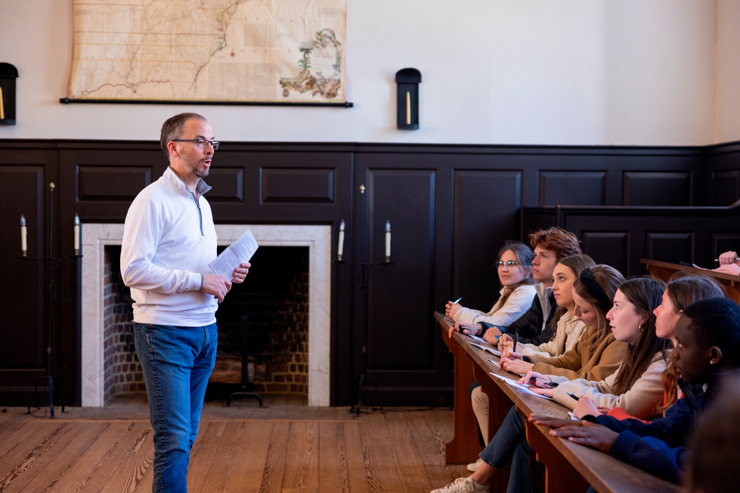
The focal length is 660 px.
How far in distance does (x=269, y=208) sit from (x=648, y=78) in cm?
297

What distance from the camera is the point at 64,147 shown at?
471 cm

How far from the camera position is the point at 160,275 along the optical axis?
7.53 ft

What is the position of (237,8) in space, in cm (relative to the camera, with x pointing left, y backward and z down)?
(96, -473, -172)

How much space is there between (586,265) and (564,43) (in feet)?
8.74

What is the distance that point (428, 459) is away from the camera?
374 centimetres

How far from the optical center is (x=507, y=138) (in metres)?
4.88

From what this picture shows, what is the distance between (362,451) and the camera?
3.88m

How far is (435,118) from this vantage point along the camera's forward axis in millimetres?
4871

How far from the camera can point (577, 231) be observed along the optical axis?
4.12 metres

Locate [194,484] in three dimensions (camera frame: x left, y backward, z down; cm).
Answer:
(90, -334, 121)

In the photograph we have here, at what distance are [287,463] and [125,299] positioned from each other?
7.60ft

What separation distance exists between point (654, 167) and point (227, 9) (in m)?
3.36

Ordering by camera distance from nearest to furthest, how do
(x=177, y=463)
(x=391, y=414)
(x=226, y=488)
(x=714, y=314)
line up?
1. (x=714, y=314)
2. (x=177, y=463)
3. (x=226, y=488)
4. (x=391, y=414)

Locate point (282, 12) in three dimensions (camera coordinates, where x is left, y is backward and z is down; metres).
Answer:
(0.64, -4.75, -1.70)

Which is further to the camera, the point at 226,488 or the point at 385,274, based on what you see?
the point at 385,274

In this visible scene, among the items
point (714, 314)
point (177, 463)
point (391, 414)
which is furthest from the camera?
point (391, 414)

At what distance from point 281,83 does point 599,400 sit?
3.47m

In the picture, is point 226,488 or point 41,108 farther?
point 41,108

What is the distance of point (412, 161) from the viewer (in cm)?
487

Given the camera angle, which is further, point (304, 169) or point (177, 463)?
point (304, 169)

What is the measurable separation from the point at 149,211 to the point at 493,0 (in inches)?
136

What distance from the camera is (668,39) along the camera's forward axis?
486cm
